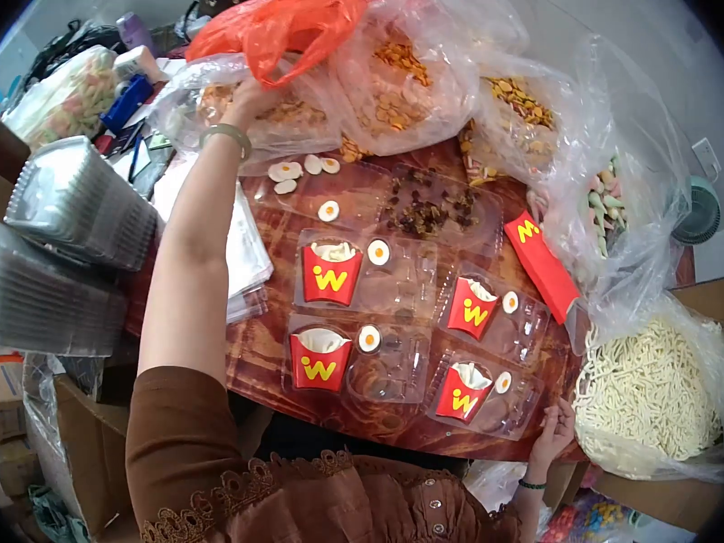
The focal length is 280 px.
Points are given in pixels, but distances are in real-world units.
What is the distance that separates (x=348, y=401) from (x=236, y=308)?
0.211m

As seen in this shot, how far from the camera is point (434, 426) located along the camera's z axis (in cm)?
36.9

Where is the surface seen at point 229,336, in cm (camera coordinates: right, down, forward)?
(-19.6, 9.6, 37.2)

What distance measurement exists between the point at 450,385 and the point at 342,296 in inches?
7.88

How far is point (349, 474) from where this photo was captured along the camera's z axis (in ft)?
0.601

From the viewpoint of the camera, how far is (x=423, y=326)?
1.281 feet

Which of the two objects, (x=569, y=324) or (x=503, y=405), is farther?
(x=569, y=324)

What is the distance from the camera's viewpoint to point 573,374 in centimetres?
40.1

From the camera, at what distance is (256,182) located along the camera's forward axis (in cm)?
41.4

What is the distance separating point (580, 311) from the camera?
41.3 centimetres

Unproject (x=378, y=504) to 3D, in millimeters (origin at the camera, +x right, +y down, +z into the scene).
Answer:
(15, 196, 172)

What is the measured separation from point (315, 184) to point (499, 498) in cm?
97.7

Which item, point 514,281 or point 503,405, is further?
point 514,281

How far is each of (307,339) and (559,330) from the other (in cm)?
44.3

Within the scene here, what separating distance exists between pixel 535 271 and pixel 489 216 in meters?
0.124

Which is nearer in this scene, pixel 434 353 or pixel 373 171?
pixel 434 353

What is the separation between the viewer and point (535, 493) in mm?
282

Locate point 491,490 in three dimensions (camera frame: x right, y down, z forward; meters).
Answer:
(0.388, 0.644, 0.560)

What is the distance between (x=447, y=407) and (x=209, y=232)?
0.377m

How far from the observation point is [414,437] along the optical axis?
0.364 meters

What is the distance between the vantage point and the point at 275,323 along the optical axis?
0.377 metres
